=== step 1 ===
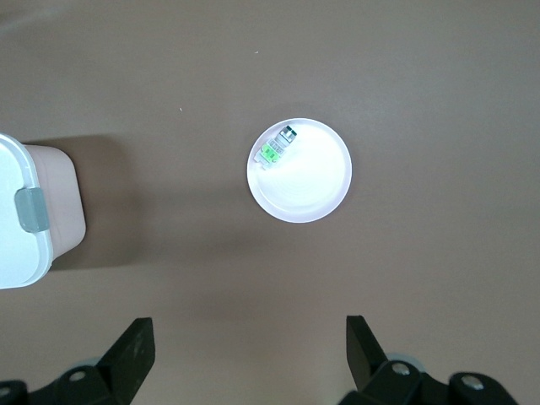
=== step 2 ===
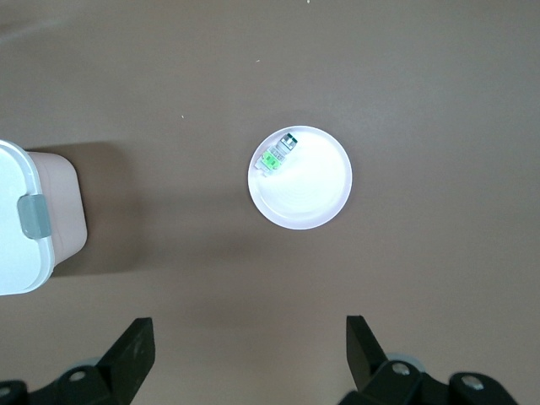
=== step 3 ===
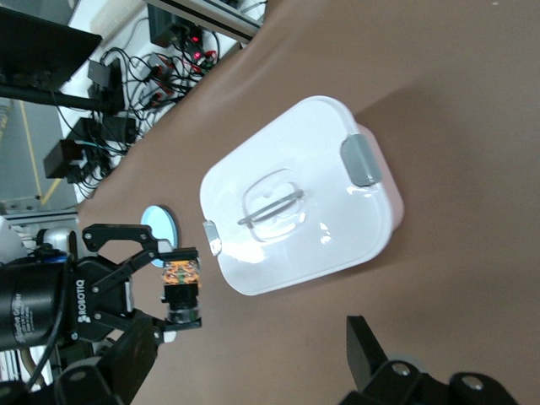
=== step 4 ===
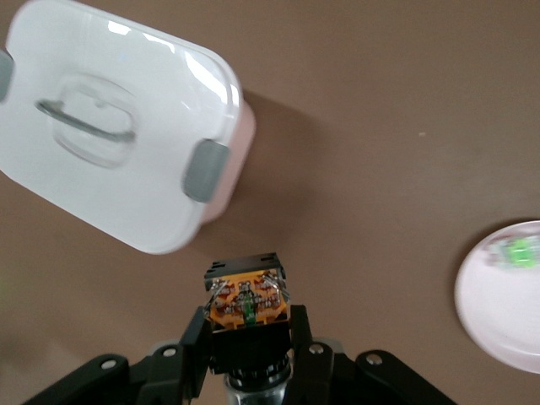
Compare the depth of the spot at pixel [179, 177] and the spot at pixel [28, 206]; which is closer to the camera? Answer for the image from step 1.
The nearer one is the spot at pixel [28, 206].
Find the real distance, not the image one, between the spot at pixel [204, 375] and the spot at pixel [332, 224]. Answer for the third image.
70.4 centimetres
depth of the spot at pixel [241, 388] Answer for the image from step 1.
About 68.0 centimetres.
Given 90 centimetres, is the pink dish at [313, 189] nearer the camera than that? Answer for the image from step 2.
Yes
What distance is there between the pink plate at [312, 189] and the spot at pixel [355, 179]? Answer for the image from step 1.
Best guess: 7.8 centimetres.
